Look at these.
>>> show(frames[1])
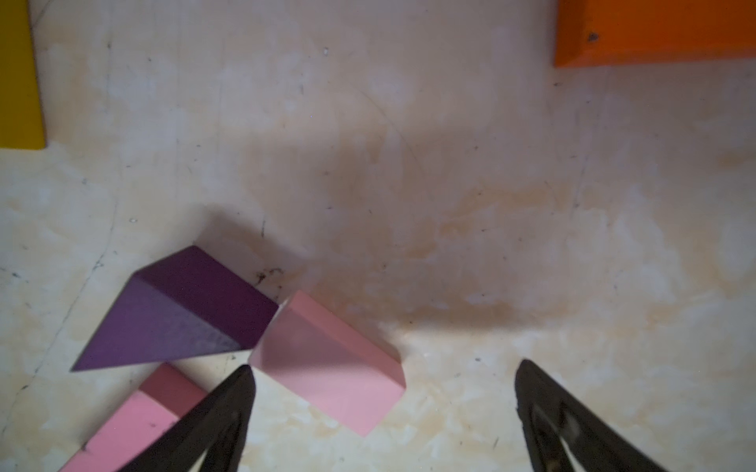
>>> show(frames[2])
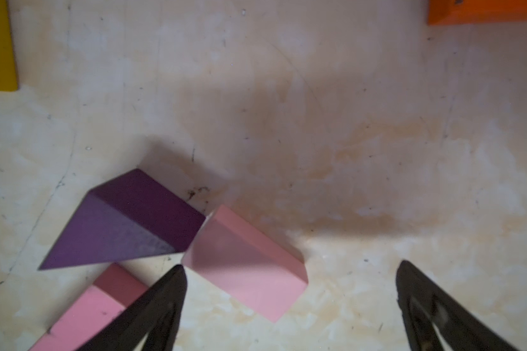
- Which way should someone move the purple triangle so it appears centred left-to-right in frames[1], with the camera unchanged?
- right
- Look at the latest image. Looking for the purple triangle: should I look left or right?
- left
